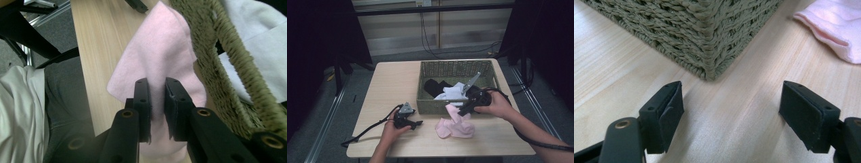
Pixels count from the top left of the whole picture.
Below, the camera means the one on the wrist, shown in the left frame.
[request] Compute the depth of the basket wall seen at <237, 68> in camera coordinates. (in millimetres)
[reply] About 106 mm.
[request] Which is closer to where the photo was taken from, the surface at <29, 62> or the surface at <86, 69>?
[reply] The surface at <86, 69>.
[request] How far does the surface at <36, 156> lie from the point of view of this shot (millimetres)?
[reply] About 290 mm.
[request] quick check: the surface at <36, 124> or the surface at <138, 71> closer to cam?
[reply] The surface at <138, 71>.
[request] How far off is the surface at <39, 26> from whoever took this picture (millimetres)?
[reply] About 1318 mm.
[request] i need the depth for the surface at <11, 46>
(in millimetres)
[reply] About 1152 mm.
